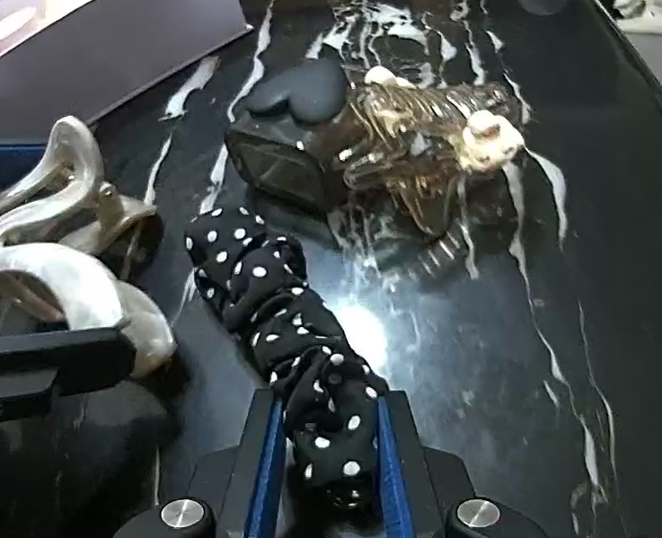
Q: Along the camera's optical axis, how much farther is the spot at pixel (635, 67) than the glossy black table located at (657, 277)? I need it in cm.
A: 6.1
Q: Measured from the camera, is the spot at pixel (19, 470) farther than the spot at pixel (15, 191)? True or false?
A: false
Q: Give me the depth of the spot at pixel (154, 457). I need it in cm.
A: 14.1
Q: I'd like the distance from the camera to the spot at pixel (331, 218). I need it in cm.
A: 18.2
